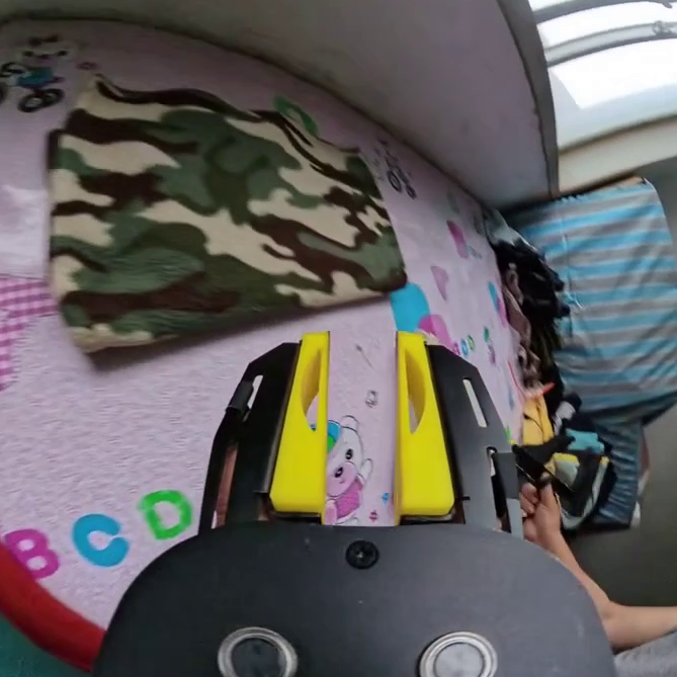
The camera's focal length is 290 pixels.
Camera distance of the spot at (214, 269), in inches?
9.3 inches.
How far back from the lens is the spot at (316, 91), in inches?
18.1 inches.
Distance of the spot at (425, 228) from camera < 50 inches? (yes/no)
Yes.
depth of the spot at (508, 299)
In inches, please.
43.4 inches.
Please report the distance between the lens and the spot at (399, 117). In inches, please.
23.9 inches.
Does the spot at (155, 394) appear deeper in the image than the spot at (391, 189)? (yes/no)
No.
